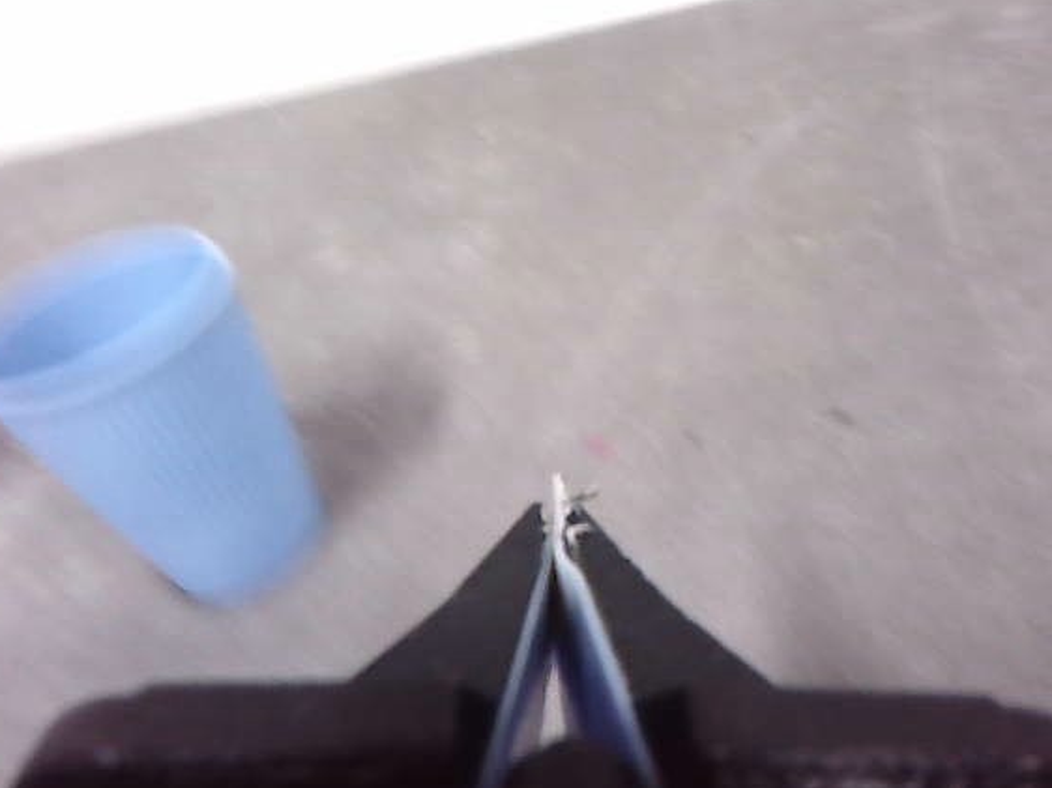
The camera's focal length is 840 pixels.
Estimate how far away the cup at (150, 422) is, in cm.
25.1
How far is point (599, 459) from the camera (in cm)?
29.6
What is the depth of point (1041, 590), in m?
0.225
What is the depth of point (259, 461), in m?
0.283
